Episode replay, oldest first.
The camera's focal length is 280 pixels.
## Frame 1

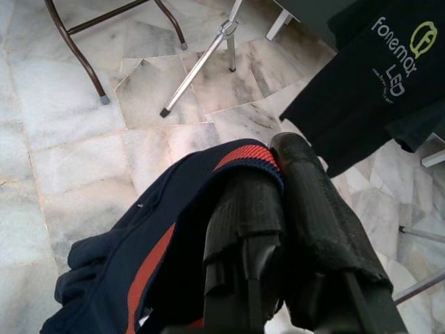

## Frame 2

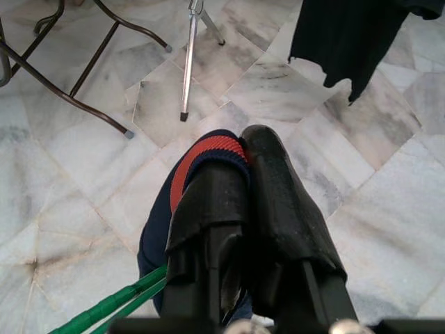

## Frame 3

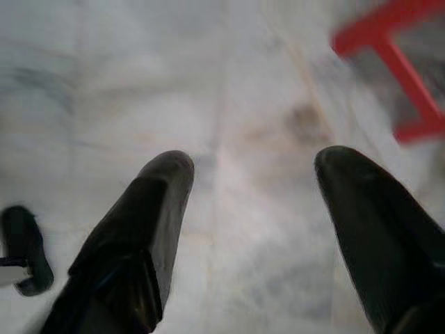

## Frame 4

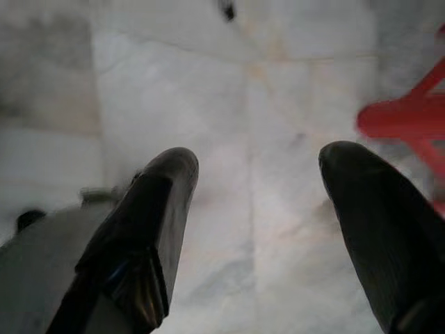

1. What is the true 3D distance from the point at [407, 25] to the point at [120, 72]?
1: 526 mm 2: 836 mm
2
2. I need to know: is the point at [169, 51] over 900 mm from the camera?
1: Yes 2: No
2
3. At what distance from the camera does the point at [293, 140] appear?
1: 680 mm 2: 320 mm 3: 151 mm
1
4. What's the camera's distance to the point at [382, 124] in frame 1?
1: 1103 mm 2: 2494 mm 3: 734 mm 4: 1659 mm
3
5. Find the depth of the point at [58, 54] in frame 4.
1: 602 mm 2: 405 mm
1
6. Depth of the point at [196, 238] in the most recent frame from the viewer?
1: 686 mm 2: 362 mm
1
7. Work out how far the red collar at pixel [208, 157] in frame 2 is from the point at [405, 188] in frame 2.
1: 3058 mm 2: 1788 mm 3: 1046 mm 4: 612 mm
3
